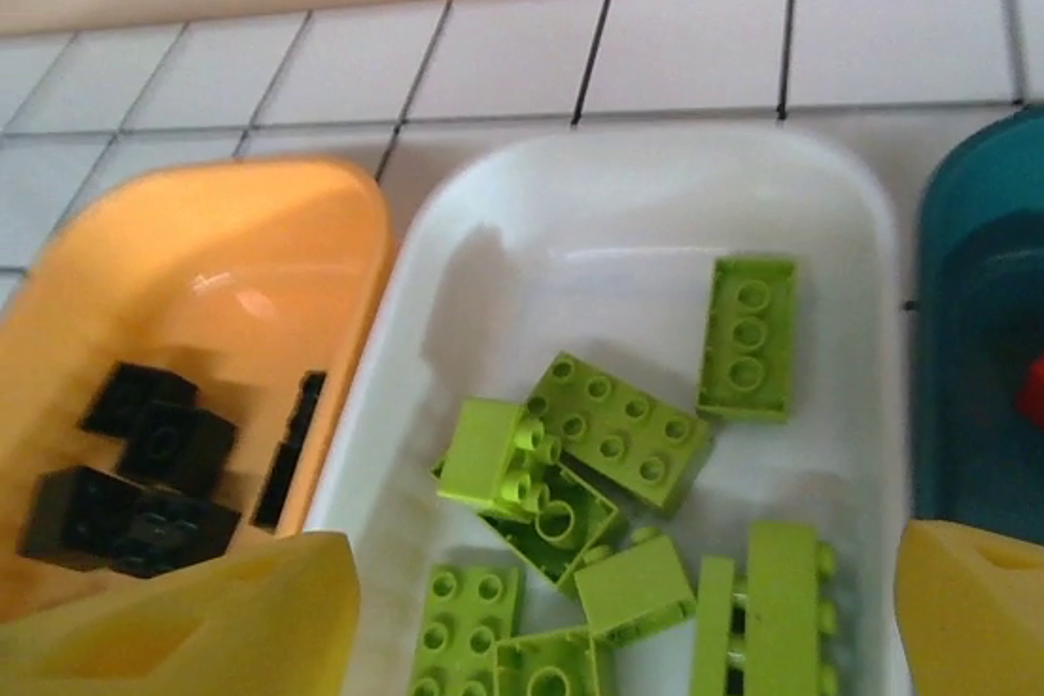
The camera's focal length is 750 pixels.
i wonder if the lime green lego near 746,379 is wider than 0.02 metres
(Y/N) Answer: Y
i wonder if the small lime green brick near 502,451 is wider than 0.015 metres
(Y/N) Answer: Y
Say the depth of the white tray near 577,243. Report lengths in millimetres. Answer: 312 millimetres
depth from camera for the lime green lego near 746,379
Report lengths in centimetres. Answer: 26.4 centimetres
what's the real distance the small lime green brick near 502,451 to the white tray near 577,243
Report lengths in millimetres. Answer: 113 millimetres
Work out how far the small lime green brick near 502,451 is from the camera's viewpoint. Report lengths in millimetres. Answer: 224 millimetres
